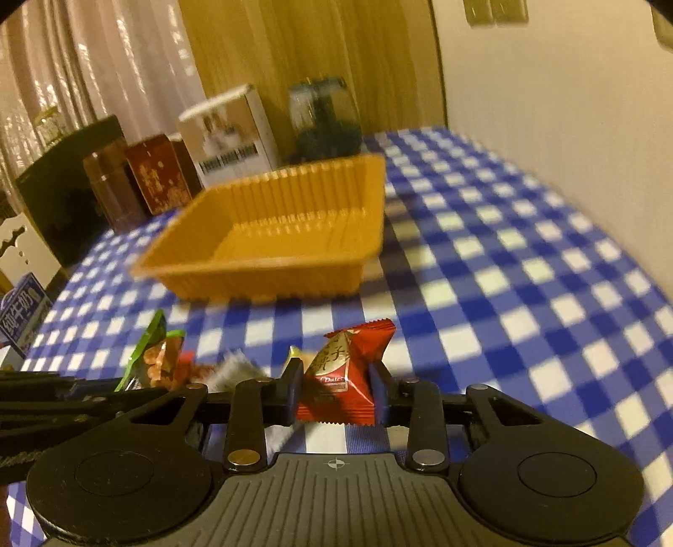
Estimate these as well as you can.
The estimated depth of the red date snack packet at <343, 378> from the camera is 135 millimetres.
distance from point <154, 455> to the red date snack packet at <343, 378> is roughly 94 millimetres
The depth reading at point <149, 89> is 1079 millimetres.
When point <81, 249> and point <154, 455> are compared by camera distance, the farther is point <81, 249>.
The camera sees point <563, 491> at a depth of 36 millimetres.
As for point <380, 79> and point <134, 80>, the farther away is point <134, 80>.
